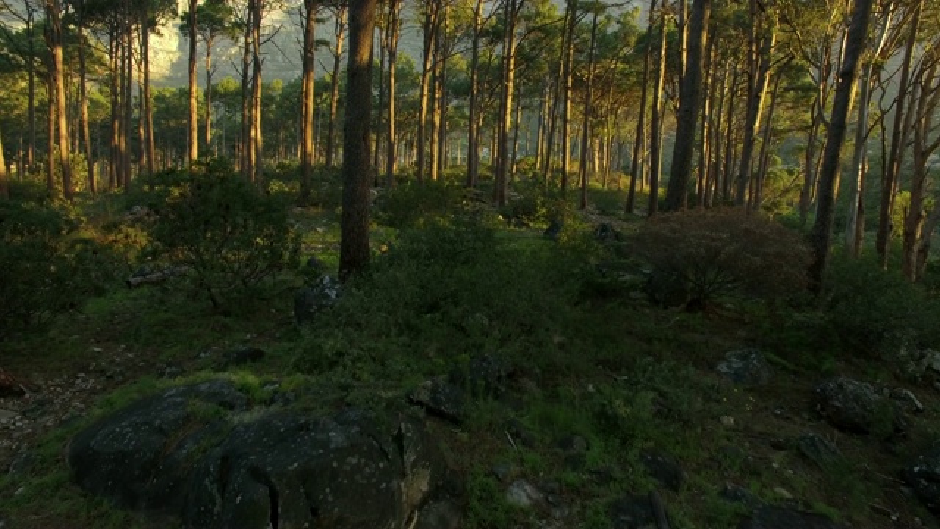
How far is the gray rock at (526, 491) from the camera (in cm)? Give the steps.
Edges: (505, 494), (543, 494)
True span ≈ 33.0 cm
Span in pixels = 543 - 505 = 38 px
Focal length ≈ 540 px
Depth = focal length * true span / span in pixels = 540 * 33.0 / 38 = 468.9 cm
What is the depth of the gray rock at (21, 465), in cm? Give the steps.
Edges: (29, 451), (12, 476)
True span ≈ 26.4 cm
Span in pixels = sqrt((29 - 12)^2 + (476 - 451)^2) = 30 px
Depth = focal length * true span / span in pixels = 540 * 26.4 / 30 = 475.2 cm
